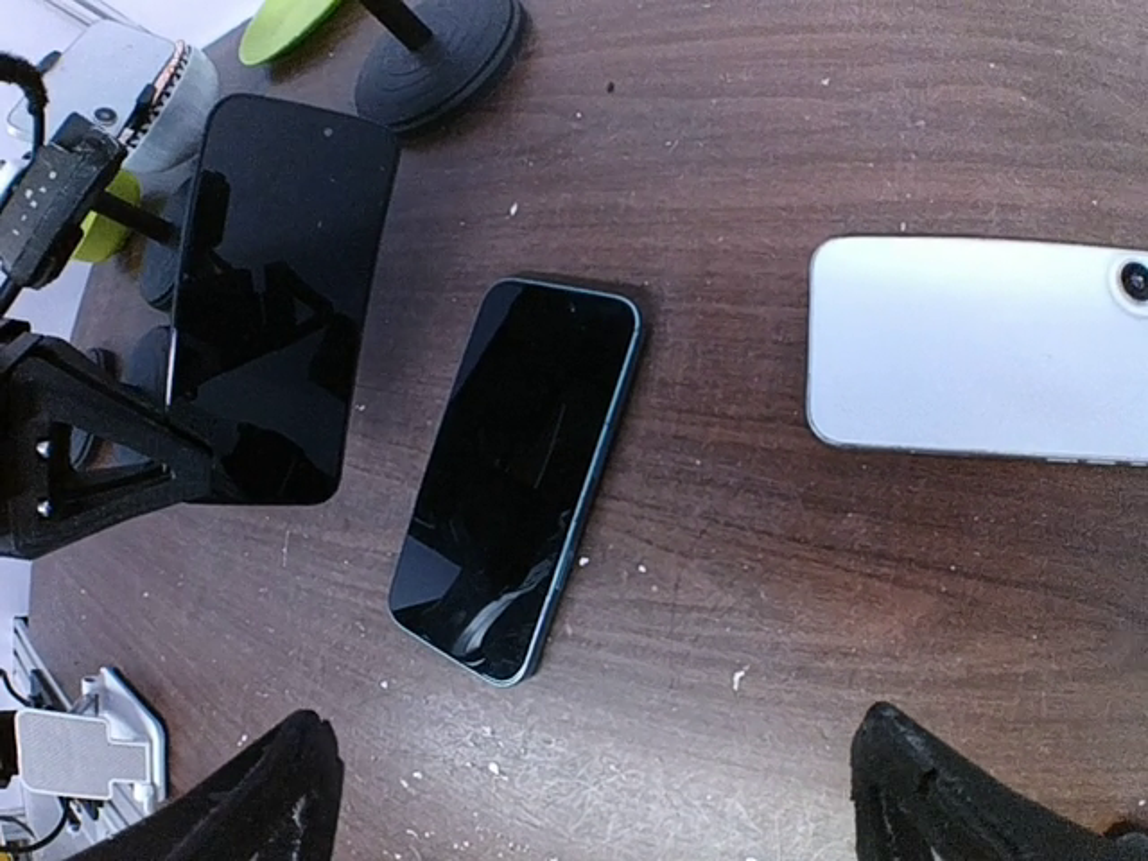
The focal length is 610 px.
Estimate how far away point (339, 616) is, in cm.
25.2
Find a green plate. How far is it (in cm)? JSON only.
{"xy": [280, 26], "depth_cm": 40.0}
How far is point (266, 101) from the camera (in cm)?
16.3
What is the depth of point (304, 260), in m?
0.189
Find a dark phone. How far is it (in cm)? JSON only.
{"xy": [293, 180], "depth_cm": 17.7}
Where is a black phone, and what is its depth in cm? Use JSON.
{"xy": [544, 377], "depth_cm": 22.0}
